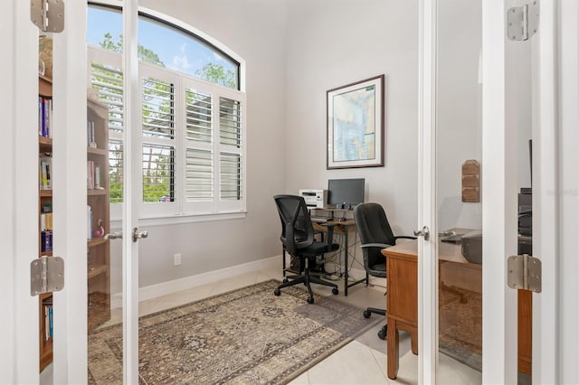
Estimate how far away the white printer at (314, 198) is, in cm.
354.5
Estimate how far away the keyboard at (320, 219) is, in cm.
338.7
